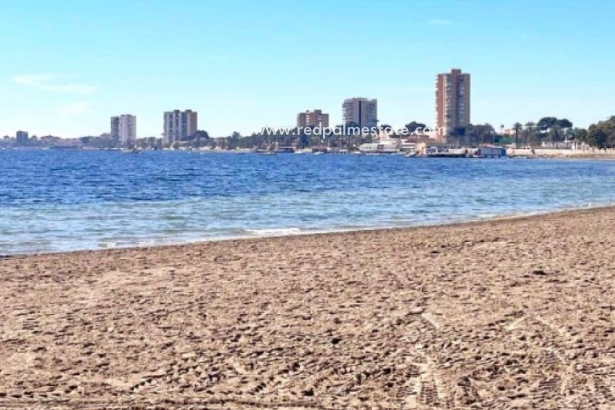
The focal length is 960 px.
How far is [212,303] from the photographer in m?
13.6

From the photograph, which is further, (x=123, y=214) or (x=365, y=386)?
(x=123, y=214)

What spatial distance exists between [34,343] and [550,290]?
7442 mm

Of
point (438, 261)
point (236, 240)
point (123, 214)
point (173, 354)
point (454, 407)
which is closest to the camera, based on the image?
point (454, 407)

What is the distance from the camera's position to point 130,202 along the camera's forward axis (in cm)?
4547

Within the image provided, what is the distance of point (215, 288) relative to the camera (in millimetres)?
15246

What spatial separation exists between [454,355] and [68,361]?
3.84 meters

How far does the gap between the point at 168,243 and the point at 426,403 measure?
17.4 metres

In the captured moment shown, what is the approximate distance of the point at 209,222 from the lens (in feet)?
106

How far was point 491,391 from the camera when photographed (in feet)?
27.0

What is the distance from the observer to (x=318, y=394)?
8.21 m

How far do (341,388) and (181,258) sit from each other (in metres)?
12.3

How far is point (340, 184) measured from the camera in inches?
2751

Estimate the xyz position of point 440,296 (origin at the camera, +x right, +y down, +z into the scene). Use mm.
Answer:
(1928, 1319, 13993)

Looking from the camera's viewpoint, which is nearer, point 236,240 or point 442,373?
point 442,373

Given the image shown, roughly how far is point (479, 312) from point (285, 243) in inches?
466

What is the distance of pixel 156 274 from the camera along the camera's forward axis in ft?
57.3

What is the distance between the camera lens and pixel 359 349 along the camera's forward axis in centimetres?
1011

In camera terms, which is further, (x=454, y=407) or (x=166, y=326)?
(x=166, y=326)

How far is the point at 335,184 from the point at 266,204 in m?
26.3

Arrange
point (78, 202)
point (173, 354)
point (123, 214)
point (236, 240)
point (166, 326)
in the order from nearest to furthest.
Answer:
point (173, 354)
point (166, 326)
point (236, 240)
point (123, 214)
point (78, 202)

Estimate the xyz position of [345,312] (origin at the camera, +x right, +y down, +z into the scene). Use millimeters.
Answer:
(495, 1389, 12563)

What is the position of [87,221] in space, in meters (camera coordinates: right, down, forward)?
(-7.47, 0.55, 33.16)
